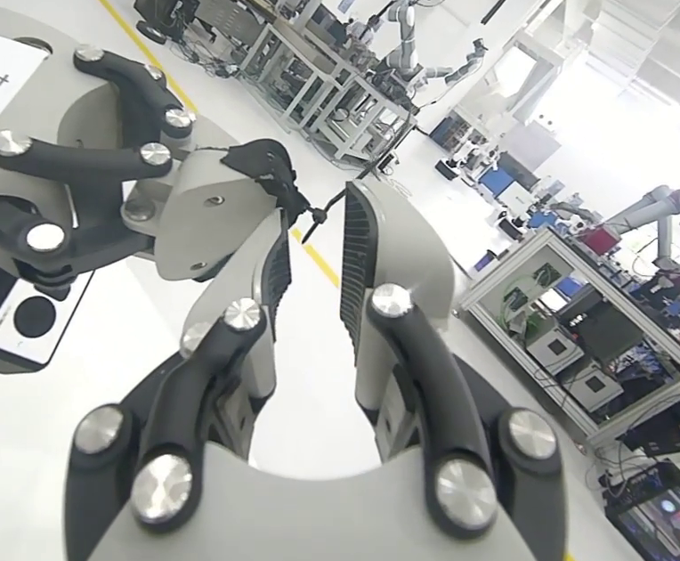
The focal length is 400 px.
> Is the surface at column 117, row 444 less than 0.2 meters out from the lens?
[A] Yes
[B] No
[A]
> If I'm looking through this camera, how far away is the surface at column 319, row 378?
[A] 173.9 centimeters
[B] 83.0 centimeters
[A]
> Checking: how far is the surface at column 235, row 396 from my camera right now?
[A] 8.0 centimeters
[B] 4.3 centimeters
[A]
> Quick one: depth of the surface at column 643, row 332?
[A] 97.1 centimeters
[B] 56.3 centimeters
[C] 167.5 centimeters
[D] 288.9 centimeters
[D]
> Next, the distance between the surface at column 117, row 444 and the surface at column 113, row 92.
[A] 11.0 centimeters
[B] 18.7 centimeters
[A]
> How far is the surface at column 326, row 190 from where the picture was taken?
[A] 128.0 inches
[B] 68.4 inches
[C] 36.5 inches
[A]
